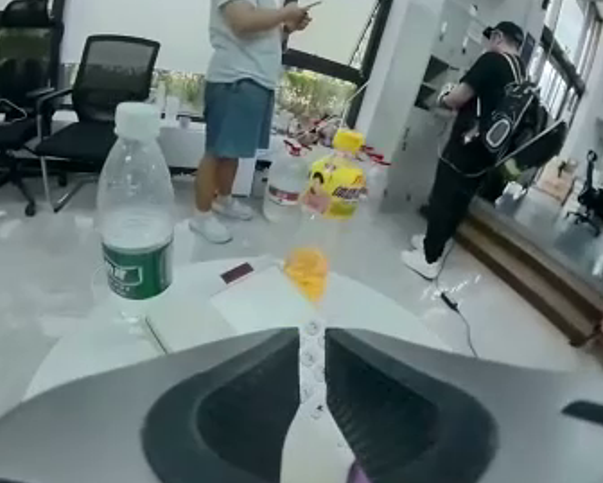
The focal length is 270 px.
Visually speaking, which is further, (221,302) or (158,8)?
(158,8)

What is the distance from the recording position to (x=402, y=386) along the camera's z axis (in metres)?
0.08

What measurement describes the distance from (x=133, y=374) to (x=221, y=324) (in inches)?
5.93

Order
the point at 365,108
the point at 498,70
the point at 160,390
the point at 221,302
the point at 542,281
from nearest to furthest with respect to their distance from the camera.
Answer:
the point at 160,390
the point at 221,302
the point at 498,70
the point at 542,281
the point at 365,108

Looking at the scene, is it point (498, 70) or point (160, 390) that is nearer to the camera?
point (160, 390)

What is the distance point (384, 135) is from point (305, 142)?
0.68 meters

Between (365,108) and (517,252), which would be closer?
(517,252)

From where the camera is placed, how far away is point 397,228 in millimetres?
2123

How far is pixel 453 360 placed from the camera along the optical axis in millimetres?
81

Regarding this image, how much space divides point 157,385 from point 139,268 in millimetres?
167

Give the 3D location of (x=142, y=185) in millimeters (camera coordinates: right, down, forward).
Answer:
(-126, -40, 193)

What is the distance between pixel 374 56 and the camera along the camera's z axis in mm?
2077

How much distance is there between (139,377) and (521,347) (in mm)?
1907

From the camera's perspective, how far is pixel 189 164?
1.92 metres

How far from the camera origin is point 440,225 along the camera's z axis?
153.0 centimetres

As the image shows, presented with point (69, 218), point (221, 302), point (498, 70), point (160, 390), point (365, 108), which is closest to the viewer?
point (160, 390)

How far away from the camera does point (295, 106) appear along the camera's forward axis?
2.26m

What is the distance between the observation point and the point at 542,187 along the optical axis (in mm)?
4112

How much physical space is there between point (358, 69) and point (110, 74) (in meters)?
2.06

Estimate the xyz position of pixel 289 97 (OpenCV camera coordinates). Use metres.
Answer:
(-0.113, -1.278, 2.189)

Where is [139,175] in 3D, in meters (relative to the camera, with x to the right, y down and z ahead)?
(-0.127, -0.048, 0.188)

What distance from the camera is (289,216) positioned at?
1775 millimetres

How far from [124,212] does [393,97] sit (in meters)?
2.26
